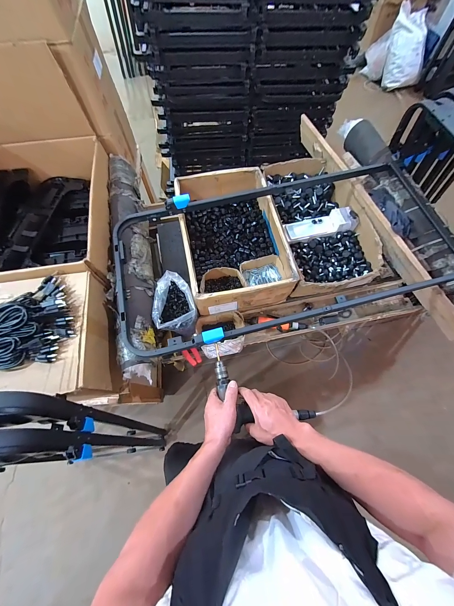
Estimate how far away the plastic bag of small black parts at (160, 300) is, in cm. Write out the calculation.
Edges: (174, 272), (175, 332)
Actual size ~ 20.2 cm
Size in the image = sqrt((175 - 174)**2 + (332 - 272)**2) = 60 px
Focal length ~ 240 px
Depth = focal length * actual size / size in the image = 240 * 20.2 / 60 = 80.8 cm
